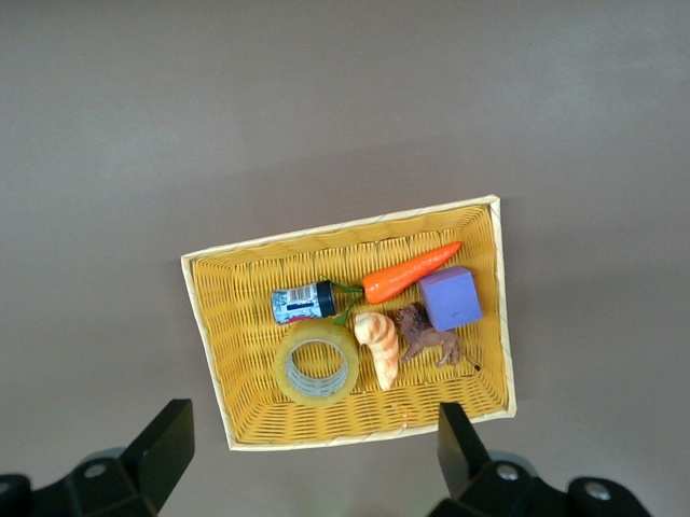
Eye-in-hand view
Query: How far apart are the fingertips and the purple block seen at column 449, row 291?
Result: 38.2 cm
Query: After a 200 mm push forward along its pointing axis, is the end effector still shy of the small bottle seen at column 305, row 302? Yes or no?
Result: yes
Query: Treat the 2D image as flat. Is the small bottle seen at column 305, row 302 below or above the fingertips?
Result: above
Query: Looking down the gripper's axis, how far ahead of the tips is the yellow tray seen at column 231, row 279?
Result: 41.2 cm
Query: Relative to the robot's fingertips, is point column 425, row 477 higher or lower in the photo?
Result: lower
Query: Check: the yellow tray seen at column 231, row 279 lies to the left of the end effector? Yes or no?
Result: yes
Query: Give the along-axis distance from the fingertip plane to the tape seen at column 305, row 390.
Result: 38.2 cm
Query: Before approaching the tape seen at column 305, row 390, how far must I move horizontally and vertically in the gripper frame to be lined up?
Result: left: 4.2 cm, down: 16.1 cm
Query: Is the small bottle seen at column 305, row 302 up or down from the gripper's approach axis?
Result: down
